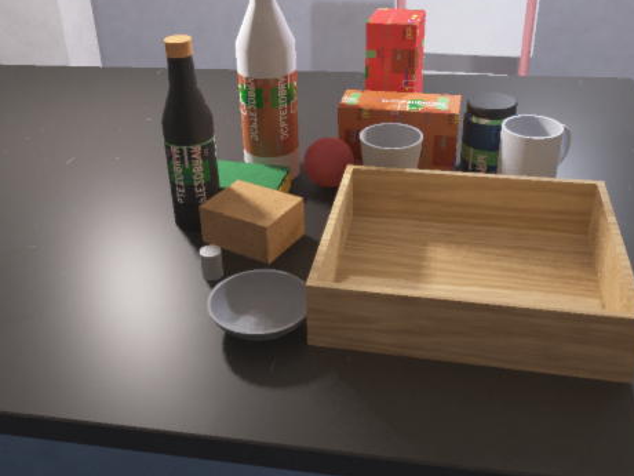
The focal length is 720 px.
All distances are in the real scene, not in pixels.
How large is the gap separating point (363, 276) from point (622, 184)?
402 millimetres

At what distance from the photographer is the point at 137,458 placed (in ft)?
5.174

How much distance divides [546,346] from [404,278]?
0.181 metres

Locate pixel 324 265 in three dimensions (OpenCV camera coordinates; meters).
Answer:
(0.007, 0.027, 0.705)

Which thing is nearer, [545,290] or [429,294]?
[429,294]

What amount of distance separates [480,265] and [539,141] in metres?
0.187

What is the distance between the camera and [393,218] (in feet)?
2.886

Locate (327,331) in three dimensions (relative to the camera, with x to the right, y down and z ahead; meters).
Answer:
(0.010, 0.088, 0.681)

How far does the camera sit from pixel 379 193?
0.865 m

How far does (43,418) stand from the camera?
62.1 cm

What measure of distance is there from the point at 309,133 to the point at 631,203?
1.534 feet

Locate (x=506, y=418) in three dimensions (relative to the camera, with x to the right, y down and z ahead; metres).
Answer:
(0.157, 0.149, 0.612)

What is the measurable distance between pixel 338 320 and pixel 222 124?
22.45 inches

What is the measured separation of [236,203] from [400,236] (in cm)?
19.6

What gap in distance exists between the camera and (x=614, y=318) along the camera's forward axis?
61.2cm

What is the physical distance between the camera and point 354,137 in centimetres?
95.8

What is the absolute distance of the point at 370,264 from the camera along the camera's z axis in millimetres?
801

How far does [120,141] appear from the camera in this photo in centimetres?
110.4

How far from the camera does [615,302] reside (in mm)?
689
